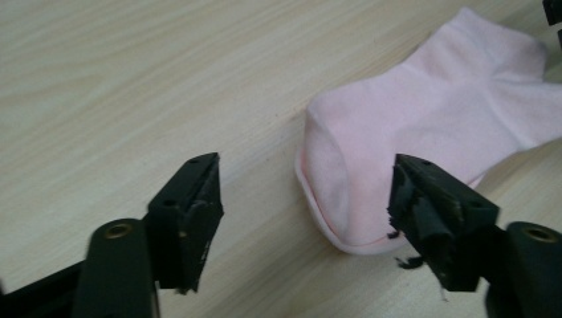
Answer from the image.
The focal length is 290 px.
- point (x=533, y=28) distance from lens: 20.5 centimetres.
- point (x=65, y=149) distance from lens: 15.6 centimetres.
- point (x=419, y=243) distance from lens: 8.3 centimetres.
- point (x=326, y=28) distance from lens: 19.9 centimetres.
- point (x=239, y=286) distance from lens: 13.2 centimetres.
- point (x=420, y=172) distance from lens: 8.6 centimetres.
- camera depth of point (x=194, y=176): 8.2 centimetres.
